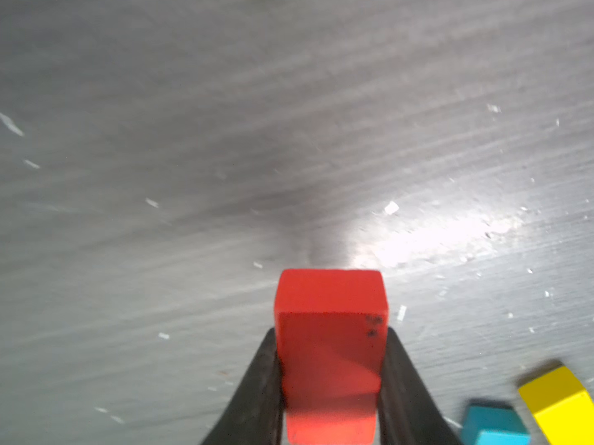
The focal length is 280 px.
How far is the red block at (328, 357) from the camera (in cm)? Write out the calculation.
True span ~ 2.9 cm
Edge pixels: (280, 357), (383, 357)
Apparent span = 383 - 280 = 103 px
Distance from the camera = focal length * true span / apparent span = 280 * 2.9 / 103 = 7.9 cm
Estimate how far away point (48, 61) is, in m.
0.117
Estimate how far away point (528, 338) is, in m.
0.154
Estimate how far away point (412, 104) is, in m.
0.122
